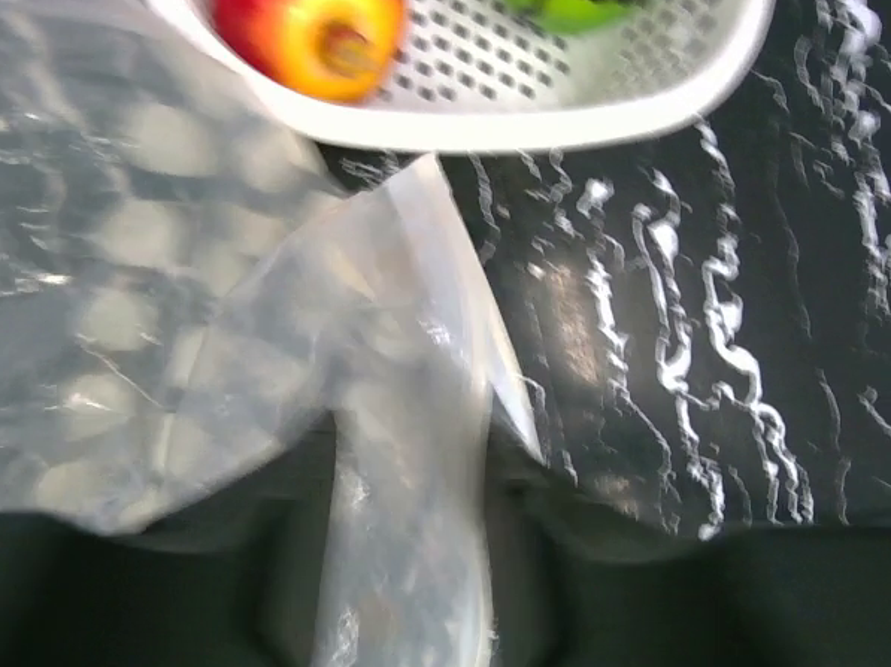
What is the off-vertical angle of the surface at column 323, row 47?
Approx. 60°
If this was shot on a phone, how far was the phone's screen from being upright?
Approx. 74°
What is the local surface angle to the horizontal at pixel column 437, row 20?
Approx. 1°
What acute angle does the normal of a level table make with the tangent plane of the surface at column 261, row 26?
Approx. 50°
